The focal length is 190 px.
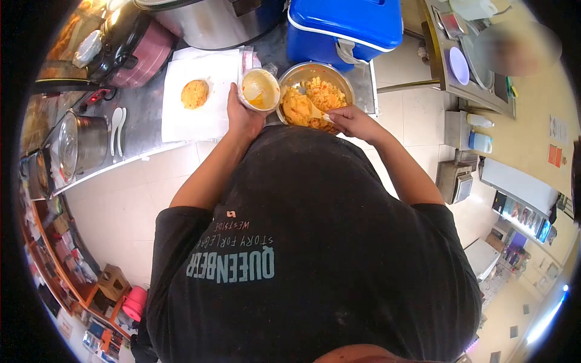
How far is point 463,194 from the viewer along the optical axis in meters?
1.592

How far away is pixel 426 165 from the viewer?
5.476ft

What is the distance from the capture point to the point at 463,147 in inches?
63.60

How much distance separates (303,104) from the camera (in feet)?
1.402

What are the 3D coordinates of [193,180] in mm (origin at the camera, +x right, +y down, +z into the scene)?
(-220, -3, 325)

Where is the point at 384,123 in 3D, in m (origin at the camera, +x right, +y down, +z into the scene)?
(0.680, -0.498, 1.432)

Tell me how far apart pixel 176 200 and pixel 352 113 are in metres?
0.421

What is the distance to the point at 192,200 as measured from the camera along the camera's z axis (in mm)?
313

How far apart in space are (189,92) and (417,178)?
603mm

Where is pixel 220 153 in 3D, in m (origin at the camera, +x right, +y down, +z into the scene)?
(-0.168, -0.056, 0.347)

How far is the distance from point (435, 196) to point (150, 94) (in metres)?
0.850

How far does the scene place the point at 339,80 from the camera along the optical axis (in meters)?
0.457

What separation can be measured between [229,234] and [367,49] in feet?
1.330

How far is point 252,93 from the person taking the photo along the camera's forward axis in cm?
39.8

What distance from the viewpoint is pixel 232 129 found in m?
0.357

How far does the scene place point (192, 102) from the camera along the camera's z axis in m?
0.417

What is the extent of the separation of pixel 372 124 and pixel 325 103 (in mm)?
163
